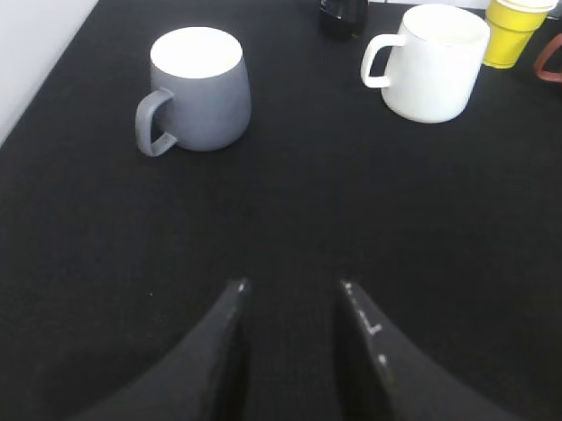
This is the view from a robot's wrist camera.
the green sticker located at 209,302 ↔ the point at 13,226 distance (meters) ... Green sticker not found.
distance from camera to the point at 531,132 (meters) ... 0.45
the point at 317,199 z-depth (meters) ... 0.38
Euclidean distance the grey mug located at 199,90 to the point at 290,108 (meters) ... 0.12
